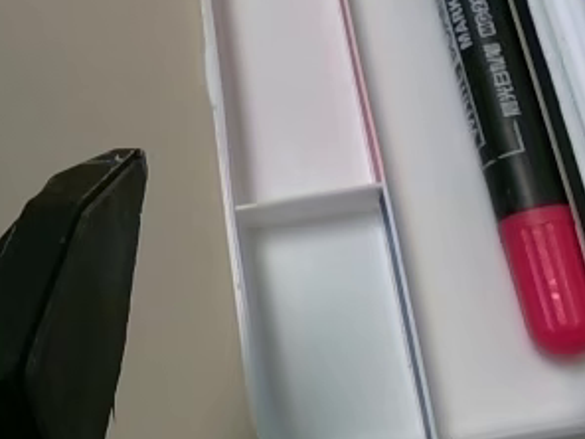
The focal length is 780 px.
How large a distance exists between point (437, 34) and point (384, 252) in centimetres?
6.3

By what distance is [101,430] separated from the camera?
10.3 cm

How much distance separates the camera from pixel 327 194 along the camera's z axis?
189 mm

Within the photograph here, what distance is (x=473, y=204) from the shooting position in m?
0.193

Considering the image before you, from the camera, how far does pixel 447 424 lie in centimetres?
17.8

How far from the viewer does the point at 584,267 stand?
181mm

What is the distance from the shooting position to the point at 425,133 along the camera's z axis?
0.655ft

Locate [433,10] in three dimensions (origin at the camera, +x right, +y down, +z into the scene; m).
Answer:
(0.039, -0.058, 0.210)

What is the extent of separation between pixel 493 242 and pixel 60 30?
5.18 inches

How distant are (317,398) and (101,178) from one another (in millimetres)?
94

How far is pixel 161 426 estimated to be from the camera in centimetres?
18.3

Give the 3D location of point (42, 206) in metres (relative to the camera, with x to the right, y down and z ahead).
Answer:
(-0.031, -0.002, 0.098)

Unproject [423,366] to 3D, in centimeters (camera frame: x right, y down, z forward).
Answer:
(3.0, 3.3, 18.2)

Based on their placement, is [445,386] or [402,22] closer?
[445,386]

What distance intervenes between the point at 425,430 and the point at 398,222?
48mm

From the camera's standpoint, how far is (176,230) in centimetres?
19.8

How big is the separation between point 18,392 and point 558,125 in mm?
152

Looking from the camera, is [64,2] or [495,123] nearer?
[495,123]

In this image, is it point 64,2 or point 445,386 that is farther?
point 64,2

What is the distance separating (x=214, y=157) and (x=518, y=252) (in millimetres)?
80

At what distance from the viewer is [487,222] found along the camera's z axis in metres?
0.192
